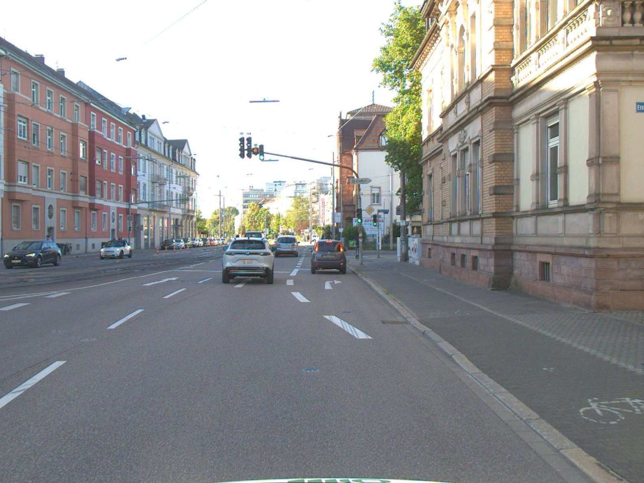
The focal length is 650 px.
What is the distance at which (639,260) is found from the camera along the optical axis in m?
12.9

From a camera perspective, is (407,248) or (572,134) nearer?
(572,134)

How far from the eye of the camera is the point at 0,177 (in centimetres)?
4734

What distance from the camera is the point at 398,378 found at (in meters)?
7.11

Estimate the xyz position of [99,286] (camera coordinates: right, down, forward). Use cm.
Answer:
(-664, 129, 1925)

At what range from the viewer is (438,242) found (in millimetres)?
29498

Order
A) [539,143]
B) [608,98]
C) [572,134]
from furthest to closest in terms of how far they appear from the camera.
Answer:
[539,143]
[572,134]
[608,98]

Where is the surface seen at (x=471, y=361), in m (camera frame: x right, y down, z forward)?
(1.86, 1.42, 8.14)

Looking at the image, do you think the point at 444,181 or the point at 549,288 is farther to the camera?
the point at 444,181

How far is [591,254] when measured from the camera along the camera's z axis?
13.2 meters

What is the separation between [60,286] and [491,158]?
12921 mm

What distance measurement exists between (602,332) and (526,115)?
29.2ft

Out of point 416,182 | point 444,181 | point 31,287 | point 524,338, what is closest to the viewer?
point 524,338

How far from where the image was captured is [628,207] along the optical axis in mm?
12938

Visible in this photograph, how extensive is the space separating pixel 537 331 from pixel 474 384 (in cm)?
354

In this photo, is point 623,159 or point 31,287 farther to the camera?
point 31,287

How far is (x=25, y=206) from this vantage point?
172 ft

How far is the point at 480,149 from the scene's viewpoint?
2088cm

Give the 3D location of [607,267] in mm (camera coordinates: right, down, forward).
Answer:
(5589, 474, 12855)

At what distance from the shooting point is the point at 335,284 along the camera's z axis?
72.1 feet

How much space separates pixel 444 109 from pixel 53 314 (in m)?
17.1

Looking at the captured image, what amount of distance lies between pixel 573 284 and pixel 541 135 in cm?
412

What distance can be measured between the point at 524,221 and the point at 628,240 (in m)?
4.75
